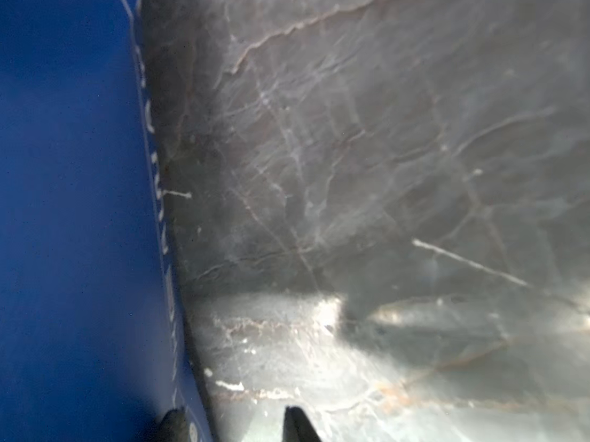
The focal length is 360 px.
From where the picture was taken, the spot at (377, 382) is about 11 centimeters away.
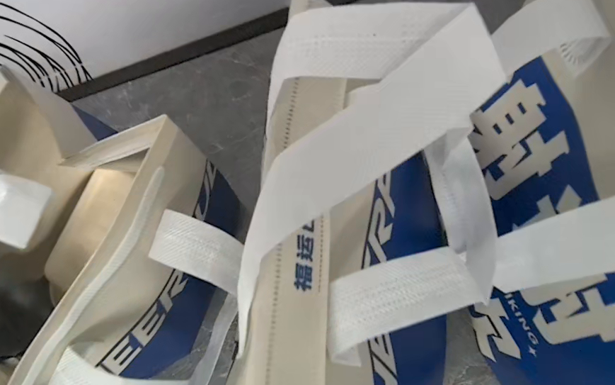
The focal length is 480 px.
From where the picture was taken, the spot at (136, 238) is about 23 centimeters away.
